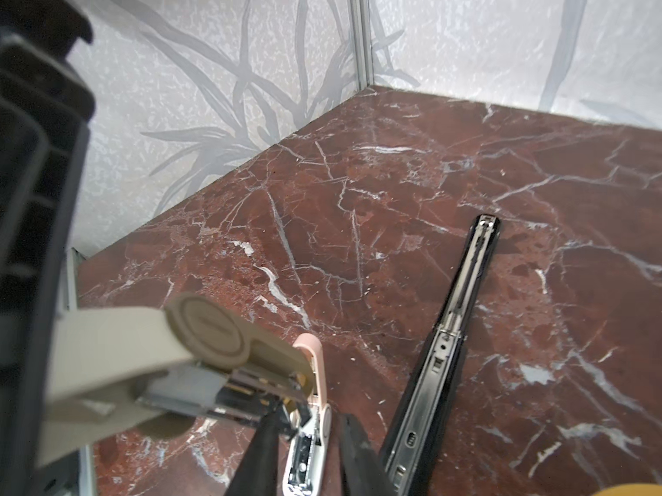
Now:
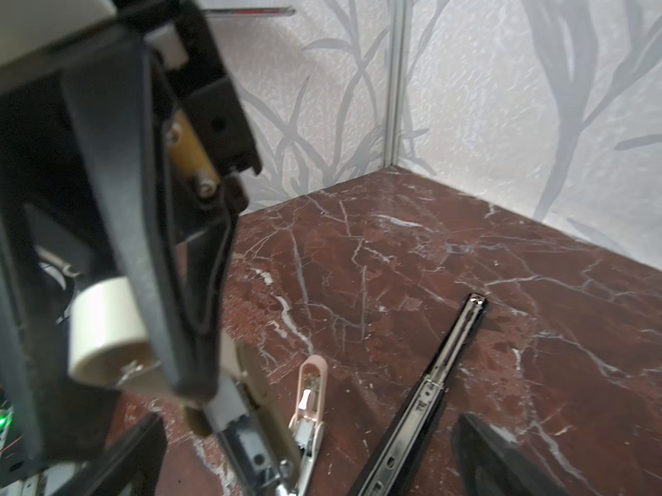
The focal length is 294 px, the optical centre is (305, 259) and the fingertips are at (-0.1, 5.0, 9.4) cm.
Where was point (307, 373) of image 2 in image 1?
[301, 354]
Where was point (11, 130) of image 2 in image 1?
out of view
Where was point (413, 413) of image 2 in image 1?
[430, 373]
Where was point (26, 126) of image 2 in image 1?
out of view
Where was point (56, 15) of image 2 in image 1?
out of view
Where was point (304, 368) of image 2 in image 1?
[296, 350]
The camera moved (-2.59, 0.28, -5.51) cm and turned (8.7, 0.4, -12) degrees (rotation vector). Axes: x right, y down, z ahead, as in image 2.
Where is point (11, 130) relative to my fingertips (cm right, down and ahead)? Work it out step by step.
Same point in image 1: out of view, so can't triangulate
Estimated depth: about 7.7 cm
Right of the camera: about -7.7 cm
Down from the camera: about -3.2 cm
From the fingertips = (right, down, depth) - fingertips = (-7.7, -3.2, 7.7) - (-0.1, 5.0, 9.4) = (-7.6, -8.2, -1.7) cm
Between the fingers? no
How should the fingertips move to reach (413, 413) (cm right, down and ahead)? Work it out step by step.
Same point in image 1: (430, 373)
Lens distortion: small, but non-square pixels can throw off triangulation
Estimated depth: about 26.2 cm
Right of the camera: about 9.7 cm
Down from the camera: about 12.9 cm
From the fingertips = (right, down, depth) - fingertips = (9.7, 12.9, 26.2) - (-0.1, 5.0, 9.4) = (9.8, 7.9, 16.8) cm
Between the fingers? no
